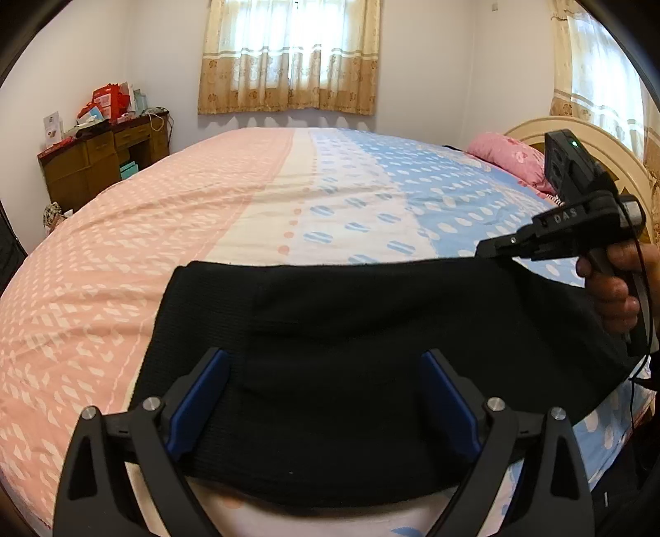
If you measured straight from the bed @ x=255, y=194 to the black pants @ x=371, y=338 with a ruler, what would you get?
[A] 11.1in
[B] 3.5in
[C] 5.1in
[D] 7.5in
A
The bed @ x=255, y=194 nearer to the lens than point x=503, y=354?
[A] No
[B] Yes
A
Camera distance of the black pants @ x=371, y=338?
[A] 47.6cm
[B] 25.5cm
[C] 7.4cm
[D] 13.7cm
D
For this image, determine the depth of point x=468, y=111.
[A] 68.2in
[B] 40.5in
A
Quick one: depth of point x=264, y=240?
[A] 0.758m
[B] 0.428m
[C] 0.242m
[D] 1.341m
C
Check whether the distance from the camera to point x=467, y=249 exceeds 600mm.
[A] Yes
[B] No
B
